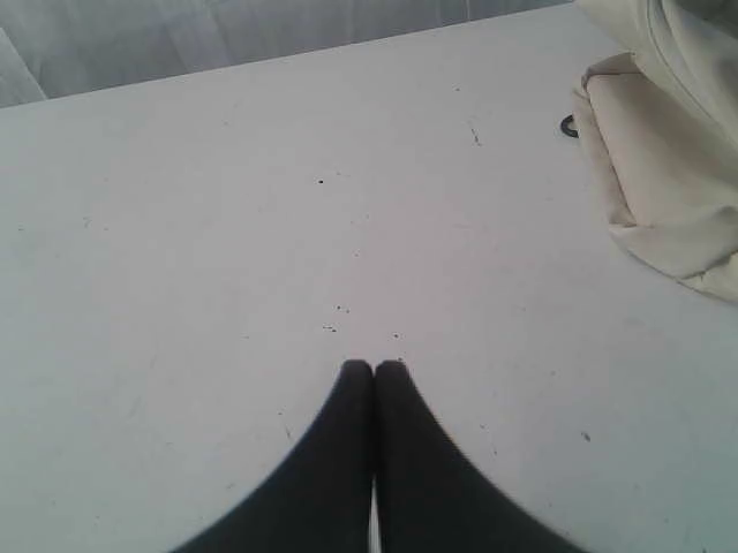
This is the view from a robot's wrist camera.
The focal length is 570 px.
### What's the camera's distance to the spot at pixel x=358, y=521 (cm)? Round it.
Maybe 7 cm.

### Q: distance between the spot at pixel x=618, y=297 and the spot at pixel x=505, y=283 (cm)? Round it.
Looks like 6 cm.

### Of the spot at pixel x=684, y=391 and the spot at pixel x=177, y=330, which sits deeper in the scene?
The spot at pixel x=177, y=330 is farther.

